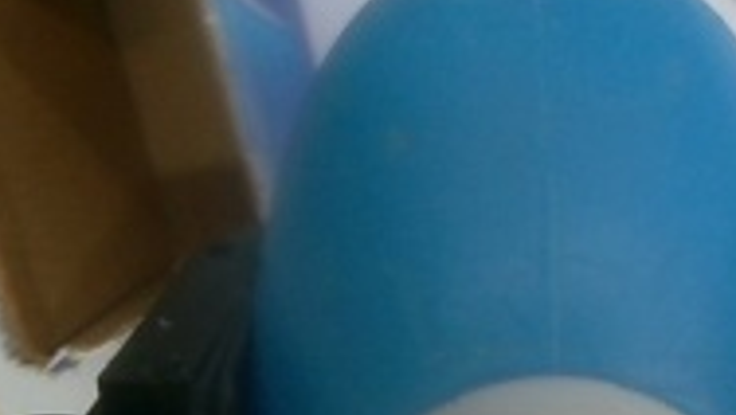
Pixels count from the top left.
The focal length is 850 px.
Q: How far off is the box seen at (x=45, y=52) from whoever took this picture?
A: ~35.7 centimetres
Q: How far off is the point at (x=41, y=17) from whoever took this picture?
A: ~36.1 centimetres
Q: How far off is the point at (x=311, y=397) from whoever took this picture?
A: ~7.7 centimetres
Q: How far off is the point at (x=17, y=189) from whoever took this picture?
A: ~31.2 centimetres
